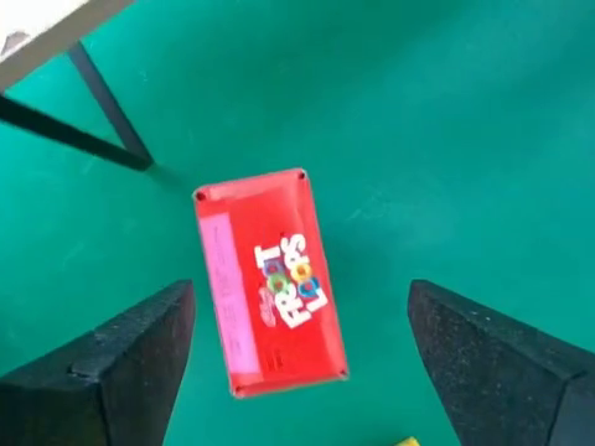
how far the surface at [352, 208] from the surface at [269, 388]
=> The distance is about 147 mm.
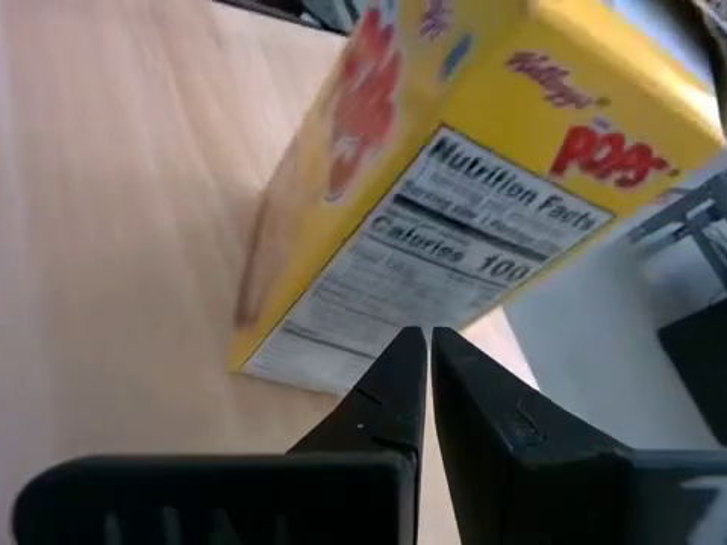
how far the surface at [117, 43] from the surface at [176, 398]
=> The distance is about 129 mm.
